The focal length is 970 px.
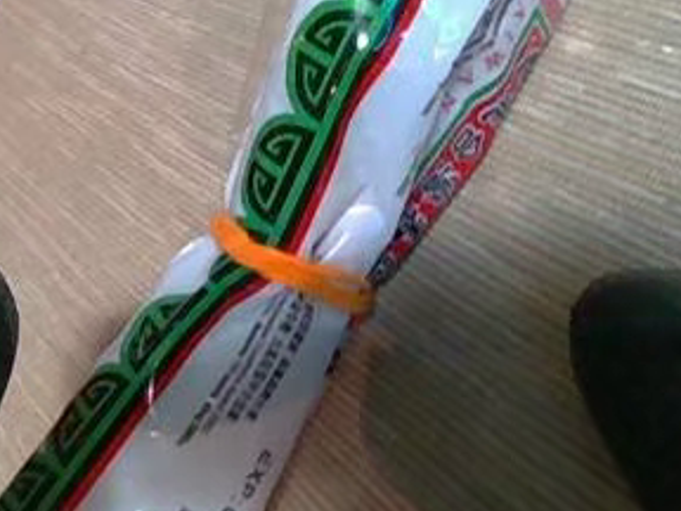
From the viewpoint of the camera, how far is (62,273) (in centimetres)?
16.4

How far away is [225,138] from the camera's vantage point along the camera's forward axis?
6.00 inches

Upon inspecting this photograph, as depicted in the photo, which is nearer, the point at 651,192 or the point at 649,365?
the point at 649,365

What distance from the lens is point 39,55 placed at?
0.646 feet

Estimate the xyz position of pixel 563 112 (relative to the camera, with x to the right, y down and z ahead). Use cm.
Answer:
(2.7, -1.8, 12.2)

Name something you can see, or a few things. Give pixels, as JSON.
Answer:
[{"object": "orange rubber band", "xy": [282, 266]}]

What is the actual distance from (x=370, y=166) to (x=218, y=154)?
0.05m

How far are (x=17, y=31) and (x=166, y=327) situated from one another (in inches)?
4.70

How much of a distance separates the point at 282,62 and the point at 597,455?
5.7cm

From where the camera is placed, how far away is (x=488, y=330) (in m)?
0.12

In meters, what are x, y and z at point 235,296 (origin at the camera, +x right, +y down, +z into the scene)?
(-0.013, 0.005, 0.114)

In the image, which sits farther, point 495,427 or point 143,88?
point 143,88

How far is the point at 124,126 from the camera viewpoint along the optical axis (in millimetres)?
169

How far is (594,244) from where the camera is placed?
0.11 meters

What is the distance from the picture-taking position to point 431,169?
0.388ft

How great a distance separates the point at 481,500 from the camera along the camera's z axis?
0.11 meters

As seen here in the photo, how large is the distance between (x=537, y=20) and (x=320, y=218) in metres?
0.04

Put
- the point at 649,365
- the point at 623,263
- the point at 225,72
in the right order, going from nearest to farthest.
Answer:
1. the point at 649,365
2. the point at 623,263
3. the point at 225,72
